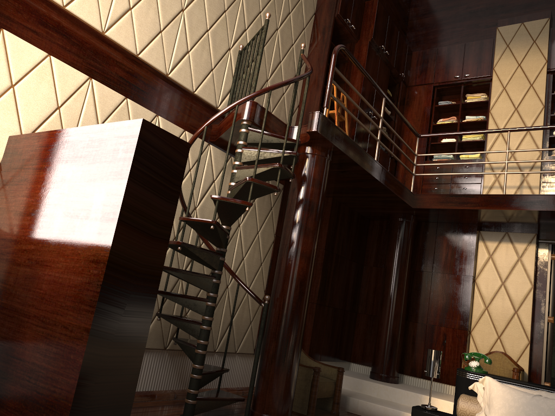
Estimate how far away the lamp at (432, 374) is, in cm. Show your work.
Edge pixels: (434, 349), (429, 410)
True size ≈ 41.2 cm
Apparent size = √((434 - 429)² + (410 - 349)²) = 61 px
Focal length ≈ 480 px
Depth = focal length · true size / apparent size = 480 · 41.2 / 61 = 324.2 cm
